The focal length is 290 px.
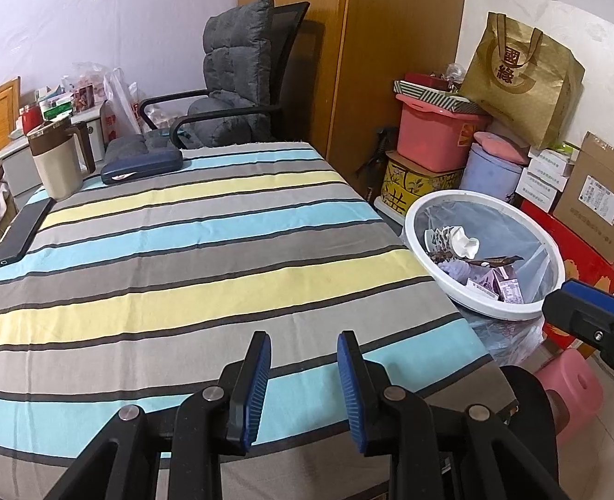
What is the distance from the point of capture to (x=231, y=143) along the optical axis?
0.616m

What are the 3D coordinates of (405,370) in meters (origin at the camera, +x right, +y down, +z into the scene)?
(0.073, 0.088, 0.188)

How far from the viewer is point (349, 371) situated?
0.297ft

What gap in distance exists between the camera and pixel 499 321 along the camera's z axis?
252 mm

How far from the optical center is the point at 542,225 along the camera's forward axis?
58.5 cm

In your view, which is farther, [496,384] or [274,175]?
[274,175]

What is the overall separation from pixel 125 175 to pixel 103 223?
124mm

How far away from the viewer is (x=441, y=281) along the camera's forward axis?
0.882 feet

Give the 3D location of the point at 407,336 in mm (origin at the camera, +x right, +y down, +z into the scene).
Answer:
(82, 69, 213)

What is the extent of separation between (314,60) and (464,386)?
2.613ft

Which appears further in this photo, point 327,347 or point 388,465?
point 327,347

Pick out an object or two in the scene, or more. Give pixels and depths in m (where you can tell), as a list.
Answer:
- dark pouch (142, 164): 0.393 m
- mug (58, 163)
- phone (23, 233)

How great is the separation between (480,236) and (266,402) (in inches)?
16.60

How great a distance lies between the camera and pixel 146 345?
0.602ft

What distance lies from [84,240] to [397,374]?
1.189ft

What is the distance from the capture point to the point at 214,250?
0.277 meters

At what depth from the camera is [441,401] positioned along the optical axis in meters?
0.167
